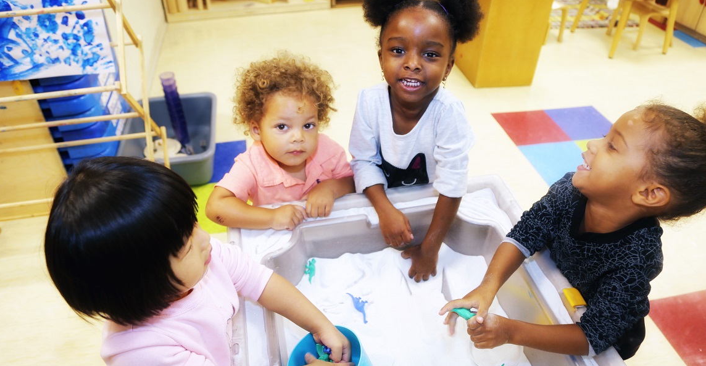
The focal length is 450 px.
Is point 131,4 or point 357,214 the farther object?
point 131,4

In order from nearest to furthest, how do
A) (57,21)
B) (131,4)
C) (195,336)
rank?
(195,336), (57,21), (131,4)

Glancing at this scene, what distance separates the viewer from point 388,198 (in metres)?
1.15

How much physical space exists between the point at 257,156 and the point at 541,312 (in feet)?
2.50

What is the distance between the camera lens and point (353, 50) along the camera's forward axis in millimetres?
2911

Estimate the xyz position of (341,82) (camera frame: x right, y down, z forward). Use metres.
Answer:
(-0.07, -0.58, 2.57)

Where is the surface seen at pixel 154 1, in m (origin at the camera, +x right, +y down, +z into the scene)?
(-1.31, -1.20, 2.94)

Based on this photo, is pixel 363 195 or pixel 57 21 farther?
pixel 57 21

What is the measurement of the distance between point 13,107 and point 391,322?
4.78 ft

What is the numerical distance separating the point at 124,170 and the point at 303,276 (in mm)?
634

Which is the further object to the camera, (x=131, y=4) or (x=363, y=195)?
(x=131, y=4)

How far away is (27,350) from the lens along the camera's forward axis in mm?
1277

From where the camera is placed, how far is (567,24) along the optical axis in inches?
130

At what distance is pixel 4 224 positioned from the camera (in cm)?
168

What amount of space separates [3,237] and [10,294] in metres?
0.31

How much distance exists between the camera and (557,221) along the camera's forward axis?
0.94 metres

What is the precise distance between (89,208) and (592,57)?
3.09 m

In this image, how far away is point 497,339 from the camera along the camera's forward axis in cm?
81

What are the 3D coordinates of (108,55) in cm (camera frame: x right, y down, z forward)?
(-84, -44, 153)

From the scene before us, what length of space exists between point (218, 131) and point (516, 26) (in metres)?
1.64

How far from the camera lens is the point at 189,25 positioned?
324 centimetres

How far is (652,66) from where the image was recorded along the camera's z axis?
2.77m

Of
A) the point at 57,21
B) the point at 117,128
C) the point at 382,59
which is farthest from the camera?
the point at 117,128
